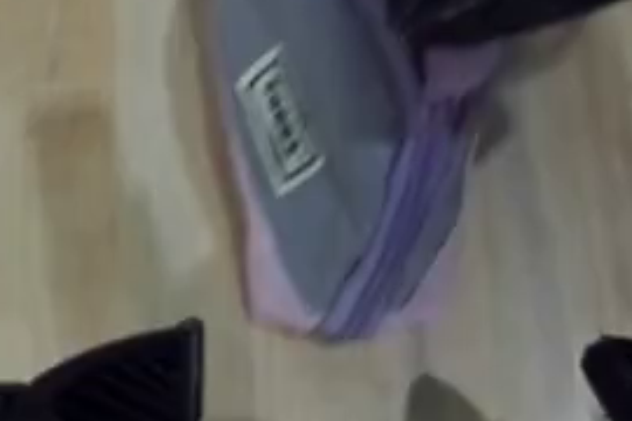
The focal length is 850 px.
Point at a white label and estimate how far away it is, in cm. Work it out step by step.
Position in the image: (272, 115)
Edge pixels: (254, 63), (300, 183)
Apparent size = √((300 − 254)² + (183 − 63)²) = 129 px
Real size ≈ 4.3 cm
Depth = focal length × real size ÷ apparent size = 850 × 4.3 ÷ 129 = 28.3 cm
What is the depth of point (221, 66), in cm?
28.9
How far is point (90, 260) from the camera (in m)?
0.294
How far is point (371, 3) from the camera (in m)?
0.235
